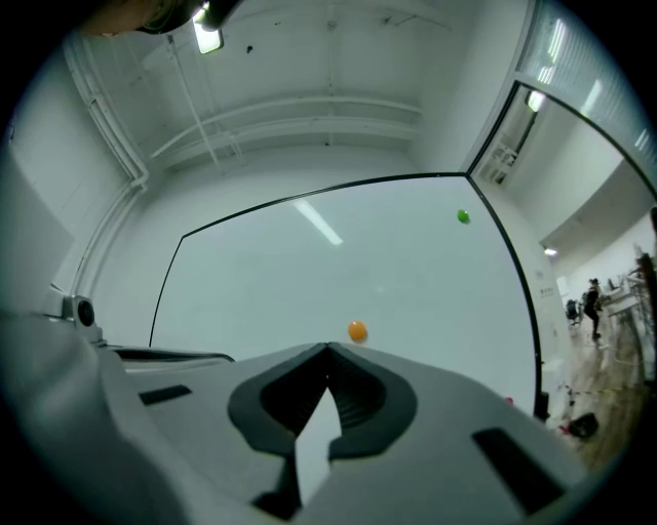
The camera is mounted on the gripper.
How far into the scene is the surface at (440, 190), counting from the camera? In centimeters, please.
About 32.6 cm from the camera.

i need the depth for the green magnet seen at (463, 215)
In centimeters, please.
Maybe 27.5 cm.

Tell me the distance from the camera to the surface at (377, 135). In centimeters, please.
Roughly 164.2 cm from the viewpoint.

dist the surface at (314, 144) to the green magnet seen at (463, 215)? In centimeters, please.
I get 218.9 cm.

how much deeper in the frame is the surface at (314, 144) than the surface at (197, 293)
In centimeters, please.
139.5 cm.

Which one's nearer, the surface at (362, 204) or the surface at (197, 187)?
the surface at (362, 204)

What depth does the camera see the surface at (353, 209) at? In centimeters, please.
36.7 cm or so.

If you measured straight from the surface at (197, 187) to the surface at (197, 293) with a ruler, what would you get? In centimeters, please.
203.8 cm

